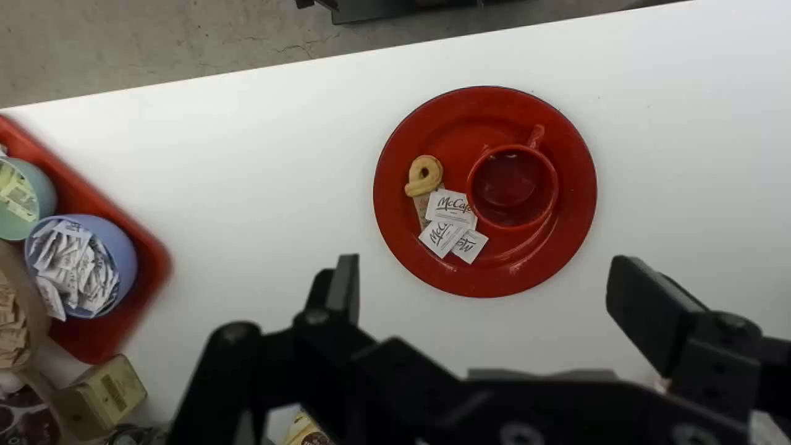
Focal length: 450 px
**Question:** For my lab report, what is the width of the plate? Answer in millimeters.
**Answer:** Probably around 268 mm.

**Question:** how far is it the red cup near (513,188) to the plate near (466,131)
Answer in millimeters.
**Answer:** Best guess: 88 mm.

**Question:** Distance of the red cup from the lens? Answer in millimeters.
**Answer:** Somewhere near 543 mm.

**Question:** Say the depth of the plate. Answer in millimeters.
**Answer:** The camera is 542 mm from the plate.

